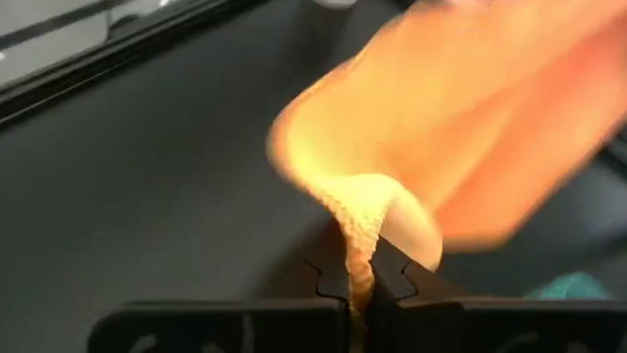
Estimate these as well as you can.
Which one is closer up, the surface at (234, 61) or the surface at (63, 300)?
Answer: The surface at (63, 300)
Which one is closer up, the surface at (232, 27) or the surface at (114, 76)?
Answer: The surface at (114, 76)
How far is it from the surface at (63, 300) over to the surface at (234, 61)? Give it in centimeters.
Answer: About 33.0 centimetres
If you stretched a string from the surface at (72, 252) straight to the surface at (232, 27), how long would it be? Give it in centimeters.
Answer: About 35.2 centimetres
